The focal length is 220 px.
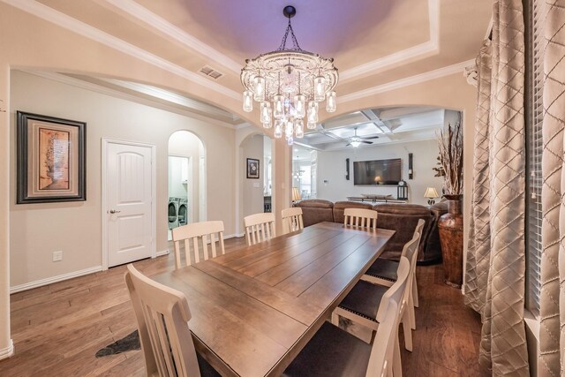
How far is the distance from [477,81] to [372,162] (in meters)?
6.00

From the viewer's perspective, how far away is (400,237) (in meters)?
3.33

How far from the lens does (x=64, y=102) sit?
2.97m

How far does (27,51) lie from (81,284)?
2617mm

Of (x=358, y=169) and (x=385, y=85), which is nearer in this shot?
(x=385, y=85)

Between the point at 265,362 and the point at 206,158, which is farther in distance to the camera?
the point at 206,158

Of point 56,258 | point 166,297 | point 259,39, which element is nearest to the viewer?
point 166,297

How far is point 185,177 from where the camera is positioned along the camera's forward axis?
643 centimetres

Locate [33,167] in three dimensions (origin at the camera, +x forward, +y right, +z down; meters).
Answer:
(2.71, -3.01, -0.26)

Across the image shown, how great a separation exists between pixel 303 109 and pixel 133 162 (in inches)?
120

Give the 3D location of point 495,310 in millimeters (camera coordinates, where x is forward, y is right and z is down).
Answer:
(1331, 1268, 724)

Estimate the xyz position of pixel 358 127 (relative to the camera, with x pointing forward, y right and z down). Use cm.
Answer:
(595, 203, -162)

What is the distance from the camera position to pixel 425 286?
9.05 feet

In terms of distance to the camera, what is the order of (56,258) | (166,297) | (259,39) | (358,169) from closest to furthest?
(166,297) < (259,39) < (56,258) < (358,169)

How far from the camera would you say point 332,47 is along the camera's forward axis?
241cm

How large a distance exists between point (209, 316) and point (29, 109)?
11.8 feet

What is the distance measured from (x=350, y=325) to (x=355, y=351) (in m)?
1.12

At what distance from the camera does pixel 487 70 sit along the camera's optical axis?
1791 millimetres

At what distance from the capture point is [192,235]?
1.80m

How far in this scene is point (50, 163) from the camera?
2832mm

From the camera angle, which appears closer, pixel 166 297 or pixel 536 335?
pixel 166 297

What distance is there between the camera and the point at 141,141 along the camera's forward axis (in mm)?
3736

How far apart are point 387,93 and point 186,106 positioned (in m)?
3.29
